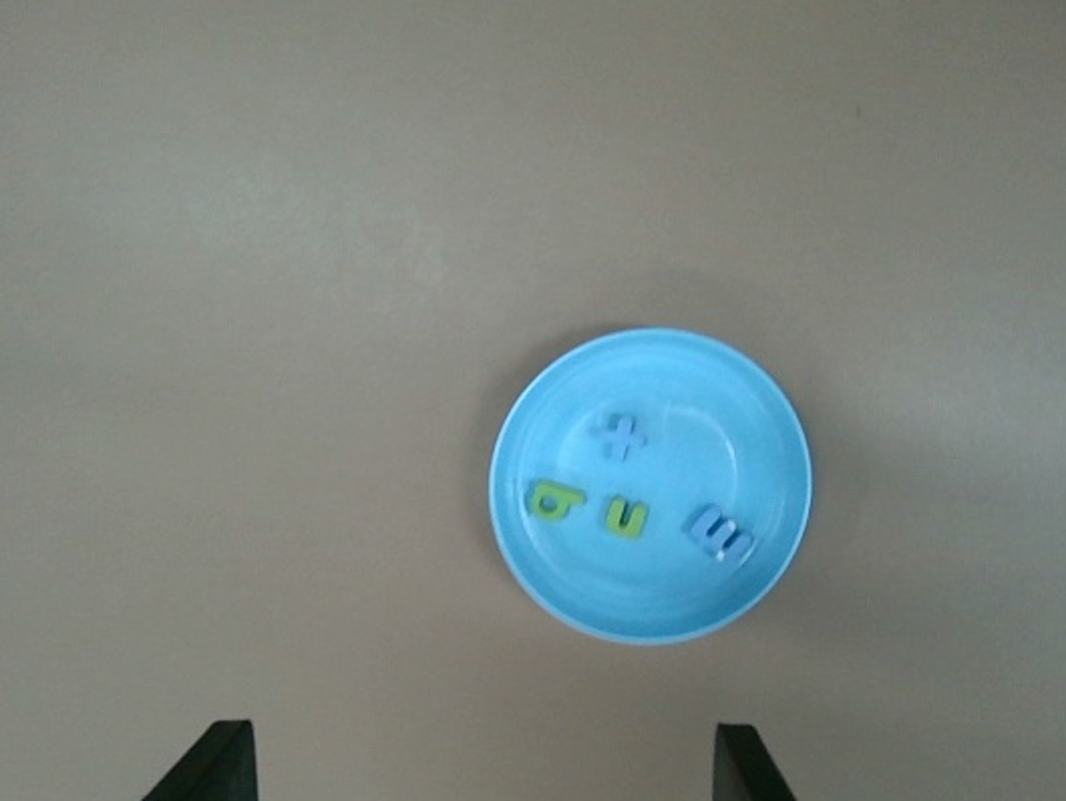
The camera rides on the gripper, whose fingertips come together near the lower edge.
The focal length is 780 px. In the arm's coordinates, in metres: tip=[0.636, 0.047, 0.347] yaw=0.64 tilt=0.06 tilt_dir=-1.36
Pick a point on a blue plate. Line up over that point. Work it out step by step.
Blue plate: at (654, 473)
Going straight down, the gripper lands at: (532, 492)
Error right in the image ~ 0.080 m
Error up in the image ~ 0.010 m
Image right, in the arm's axes = (cos(yaw), sin(yaw)) = (cos(0.64), sin(0.64)) = (0.802, 0.597)
Image up, in the arm's axes = (-sin(yaw), cos(yaw)) = (-0.597, 0.802)
Move = error right * image right + error up * image up = 0.080 * (0.802, 0.597) + 0.010 * (-0.597, 0.802) = (0.058, 0.056) m
Target = tip + move = (0.636, 0.047) + (0.058, 0.056) = (0.694, 0.103) m
Length of the move = sqrt(0.058**2 + 0.056**2) = 0.081 m
Already lined up (within 0.02 m)? 0.081 >= 0.02, so no
